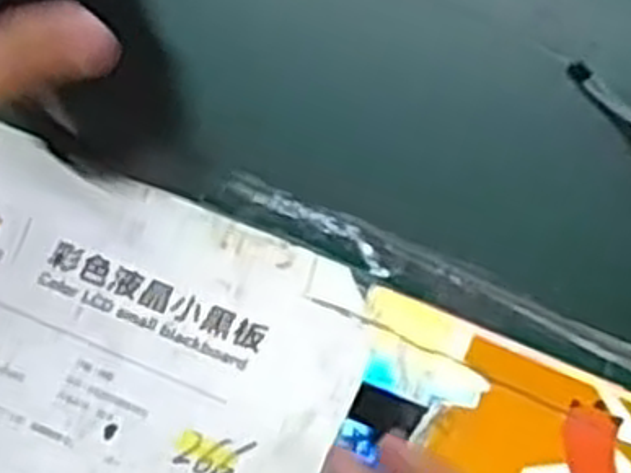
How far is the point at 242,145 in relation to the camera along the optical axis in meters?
0.70

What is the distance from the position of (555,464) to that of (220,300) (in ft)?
0.55

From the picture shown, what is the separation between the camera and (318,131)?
699 millimetres

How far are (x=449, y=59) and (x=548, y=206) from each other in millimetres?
109

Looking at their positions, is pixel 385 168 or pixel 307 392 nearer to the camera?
pixel 307 392

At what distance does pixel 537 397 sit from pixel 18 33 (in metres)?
0.27

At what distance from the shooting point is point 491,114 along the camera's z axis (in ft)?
2.19

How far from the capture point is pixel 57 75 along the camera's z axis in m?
0.41

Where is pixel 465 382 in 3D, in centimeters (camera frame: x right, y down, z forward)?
(6.7, 6.5, 51.0)

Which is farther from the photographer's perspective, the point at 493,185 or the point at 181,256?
the point at 493,185

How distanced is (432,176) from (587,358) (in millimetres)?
187

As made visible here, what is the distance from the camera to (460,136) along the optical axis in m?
0.68

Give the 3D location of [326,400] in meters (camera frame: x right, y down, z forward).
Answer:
(0.005, 0.072, 0.502)

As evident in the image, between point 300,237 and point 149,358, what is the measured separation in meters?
0.09

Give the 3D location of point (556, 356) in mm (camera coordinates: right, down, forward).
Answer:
(111, 55, 525)

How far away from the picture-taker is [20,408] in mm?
497

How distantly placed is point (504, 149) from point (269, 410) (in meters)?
0.24

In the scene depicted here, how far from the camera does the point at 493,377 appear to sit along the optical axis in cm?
51.2

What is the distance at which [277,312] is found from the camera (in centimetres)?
52.4

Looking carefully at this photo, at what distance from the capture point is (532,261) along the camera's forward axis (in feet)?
2.11
